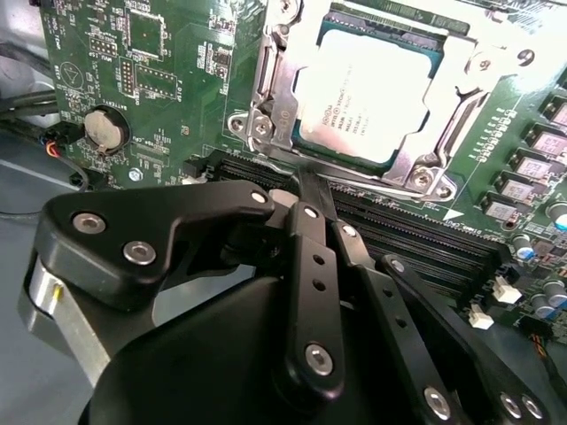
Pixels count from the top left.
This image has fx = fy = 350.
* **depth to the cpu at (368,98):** 5.1 in.
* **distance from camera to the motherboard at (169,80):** 6.1 in.
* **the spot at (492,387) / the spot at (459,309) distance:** 3.9 in.
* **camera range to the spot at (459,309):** 6.8 in.
